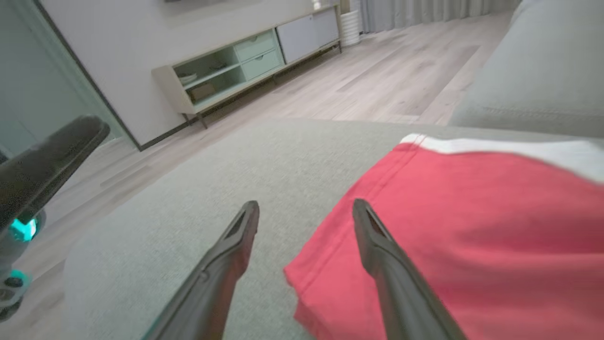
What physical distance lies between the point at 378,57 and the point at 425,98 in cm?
116.7

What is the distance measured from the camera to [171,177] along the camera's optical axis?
0.435 metres

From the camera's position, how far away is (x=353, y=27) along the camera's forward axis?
2790 millimetres

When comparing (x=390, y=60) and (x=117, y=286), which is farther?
(x=390, y=60)

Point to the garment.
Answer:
(472, 227)

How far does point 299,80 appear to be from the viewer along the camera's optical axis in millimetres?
2264

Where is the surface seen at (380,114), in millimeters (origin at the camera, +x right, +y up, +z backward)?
(409, 394, -1217)

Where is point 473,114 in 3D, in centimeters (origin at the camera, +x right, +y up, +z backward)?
(31.0, 13.6, -41.5)

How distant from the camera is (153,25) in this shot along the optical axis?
1689 millimetres

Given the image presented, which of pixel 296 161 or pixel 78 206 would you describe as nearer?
pixel 296 161

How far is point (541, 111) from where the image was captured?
345 mm

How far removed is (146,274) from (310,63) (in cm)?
297.8

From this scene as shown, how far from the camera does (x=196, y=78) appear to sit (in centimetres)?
186.2

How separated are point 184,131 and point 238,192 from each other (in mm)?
1969

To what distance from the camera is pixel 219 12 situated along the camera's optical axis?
6.477ft

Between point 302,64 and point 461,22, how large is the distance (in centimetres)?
176.9

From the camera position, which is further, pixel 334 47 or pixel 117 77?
pixel 334 47

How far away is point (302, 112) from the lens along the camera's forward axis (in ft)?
5.110
